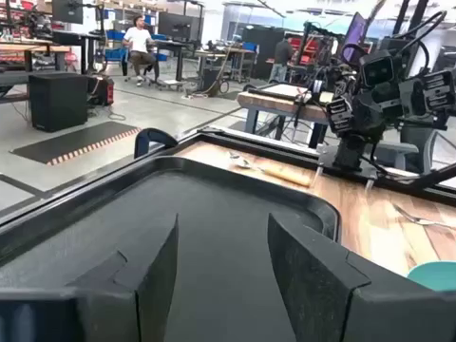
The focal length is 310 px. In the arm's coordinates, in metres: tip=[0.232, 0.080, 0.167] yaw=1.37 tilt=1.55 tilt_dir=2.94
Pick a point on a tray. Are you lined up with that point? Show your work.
Tray: pixel (43, 251)
Where the gripper would land if it went straight down: below the image
Offset right in the image ≈ -0.171 m
Offset up in the image ≈ 0.199 m
Image right, in the arm's axes = (cos(yaw), sin(yaw)) = (cos(1.37), sin(1.37)) = (0.199, 0.980)
Image up, in the arm's axes = (-sin(yaw), cos(yaw)) = (-0.980, 0.199)
Move = offset right · image right + offset up · image up = -0.171 · (0.199, 0.980) + 0.199 · (-0.980, 0.199) = (-0.229, -0.128) m
Goal = tip + move = (0.232, 0.080) + (-0.229, -0.128) = (0.003, -0.048) m
Distance to move = √((-0.229)² + (-0.128)²) = 0.262 m
Lined up (within 0.02 m)? 0.262 ≥ 0.02, so no
